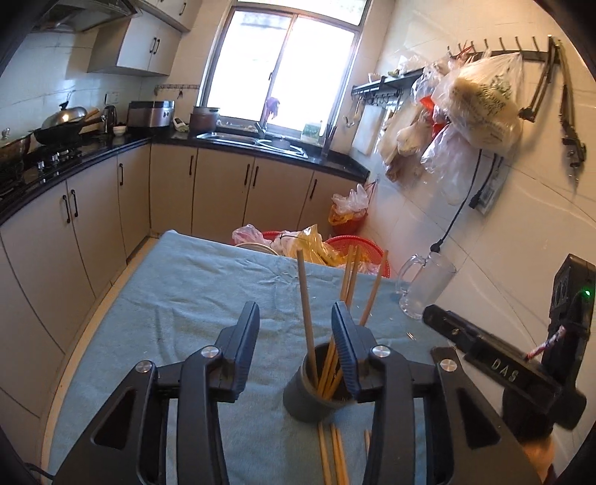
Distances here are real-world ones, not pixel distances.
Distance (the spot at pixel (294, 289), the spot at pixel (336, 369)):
24.0 centimetres
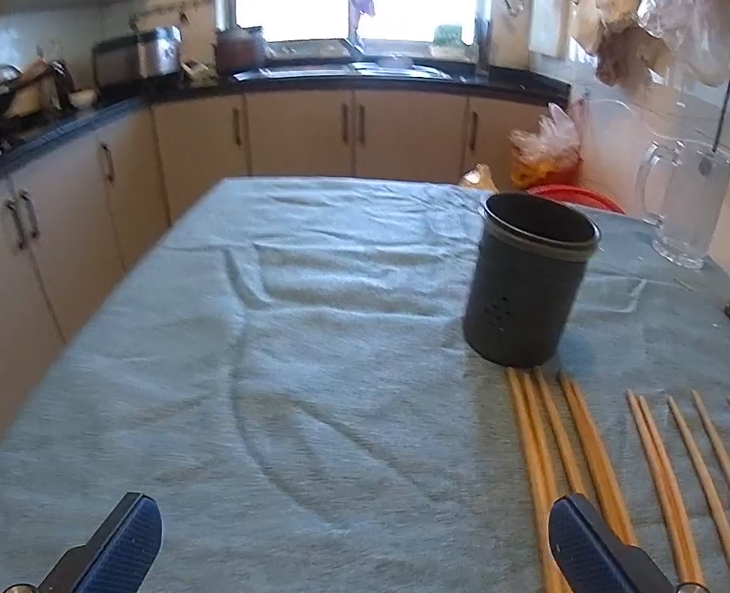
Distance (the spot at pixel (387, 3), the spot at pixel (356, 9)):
29.2 centimetres
